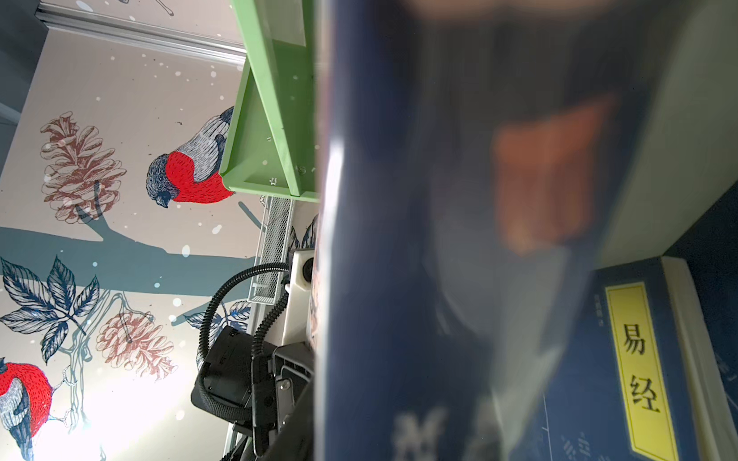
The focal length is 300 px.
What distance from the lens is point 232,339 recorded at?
12.11 inches

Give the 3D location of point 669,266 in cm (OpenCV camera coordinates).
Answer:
(17.6, 1.9, 17.3)

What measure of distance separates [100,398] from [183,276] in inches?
10.12

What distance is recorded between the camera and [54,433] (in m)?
0.618

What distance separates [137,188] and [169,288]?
8.93 inches

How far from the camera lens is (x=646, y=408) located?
0.585ft

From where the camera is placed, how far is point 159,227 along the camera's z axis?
692mm

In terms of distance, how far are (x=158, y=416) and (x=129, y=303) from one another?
0.735 ft

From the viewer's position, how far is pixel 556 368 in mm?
255

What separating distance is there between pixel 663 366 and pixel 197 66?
94.6 cm

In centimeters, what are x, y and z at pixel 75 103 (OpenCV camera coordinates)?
(-67.5, -27.7, 70.0)

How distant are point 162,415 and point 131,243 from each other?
13.43 inches

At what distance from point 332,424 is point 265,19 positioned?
0.156 meters

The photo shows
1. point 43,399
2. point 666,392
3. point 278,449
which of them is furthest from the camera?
point 43,399

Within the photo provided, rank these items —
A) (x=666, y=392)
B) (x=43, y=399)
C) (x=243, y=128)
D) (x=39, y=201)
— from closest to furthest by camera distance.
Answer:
(x=666, y=392)
(x=243, y=128)
(x=43, y=399)
(x=39, y=201)

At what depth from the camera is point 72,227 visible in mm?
669

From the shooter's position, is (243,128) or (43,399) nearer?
(243,128)

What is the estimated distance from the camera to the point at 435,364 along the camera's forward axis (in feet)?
0.248

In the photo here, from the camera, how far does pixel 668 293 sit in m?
0.169

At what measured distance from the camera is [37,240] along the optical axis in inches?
25.89

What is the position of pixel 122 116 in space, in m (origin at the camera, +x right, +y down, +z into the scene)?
(-0.576, -0.254, 0.710)

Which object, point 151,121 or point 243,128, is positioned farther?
point 151,121

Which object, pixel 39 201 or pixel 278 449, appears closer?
pixel 278 449
